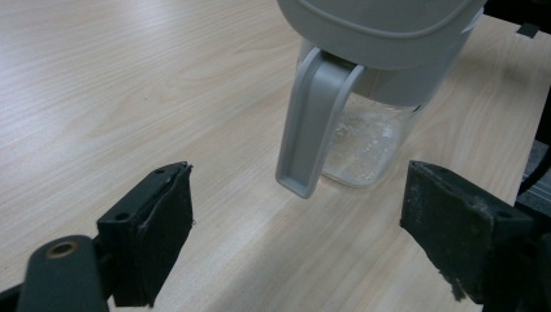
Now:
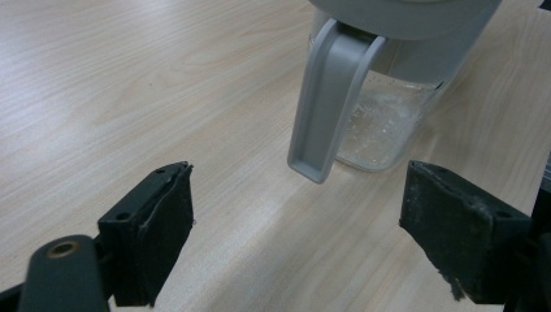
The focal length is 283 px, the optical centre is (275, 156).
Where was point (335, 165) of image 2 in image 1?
[322, 181]
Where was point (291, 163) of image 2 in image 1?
[279, 178]
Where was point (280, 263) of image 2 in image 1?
[266, 275]
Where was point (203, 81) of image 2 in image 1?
[197, 96]
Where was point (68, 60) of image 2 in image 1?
[64, 73]
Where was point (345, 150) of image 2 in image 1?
[330, 166]
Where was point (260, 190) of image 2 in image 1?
[249, 204]
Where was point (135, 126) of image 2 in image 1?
[129, 140]
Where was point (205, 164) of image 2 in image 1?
[197, 178]
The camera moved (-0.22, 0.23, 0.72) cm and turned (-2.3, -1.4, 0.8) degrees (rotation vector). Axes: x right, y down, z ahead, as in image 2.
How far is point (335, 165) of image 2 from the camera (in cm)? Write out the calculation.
Same point in image 1: (322, 181)
Lens distortion: small
Without the rotation = (322, 181) rotated by (2.3, 1.4, -0.8) degrees = (329, 169)
Shift in x = 329 - 335 = -6 px, too small to triangulate
Estimated depth ≈ 17.7 cm
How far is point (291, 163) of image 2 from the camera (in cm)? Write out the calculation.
Same point in image 1: (279, 178)
Lens distortion: small
Without the rotation = (279, 178) rotated by (2.3, 1.4, -0.8) degrees = (286, 167)
Shift in x = 286 - 291 = -5 px, too small to triangulate
Estimated depth ≈ 14.3 cm
